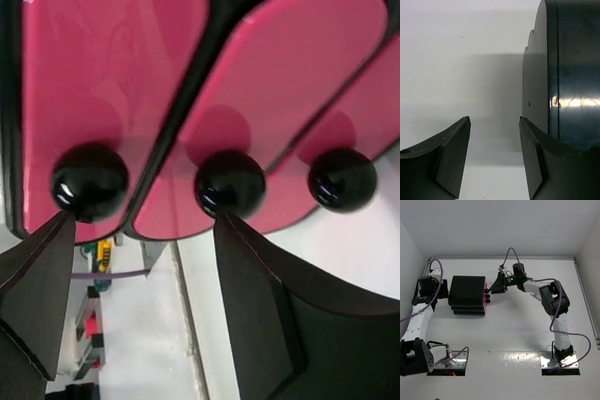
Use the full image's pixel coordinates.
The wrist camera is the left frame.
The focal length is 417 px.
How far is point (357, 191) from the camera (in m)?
0.184
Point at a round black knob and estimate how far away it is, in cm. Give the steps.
Position in the image: (91, 182)
Edges: (60, 159), (120, 205)
Apparent size = sqrt((120 - 60)^2 + (205 - 159)^2) = 76 px
Real size: about 2.8 cm
Distance = focal length * real size / apparent size = 417 * 2.8 / 76 = 15.4 cm
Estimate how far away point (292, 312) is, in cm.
7.1
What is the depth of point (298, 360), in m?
0.068
